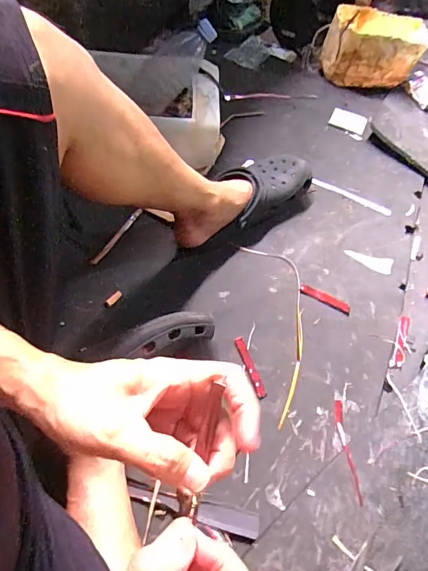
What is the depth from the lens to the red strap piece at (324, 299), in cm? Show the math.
Edges: (299, 286), (349, 310)
Physical size parallel to the image plane ~ 8.6 cm
Size in pixels = sqrt((349 - 299)**2 + (310 - 286)**2) = 55 px
Focal length ~ 420 px
Distance = focal length * physical size / size in pixels = 420 * 8.6 / 55 = 65.7 cm
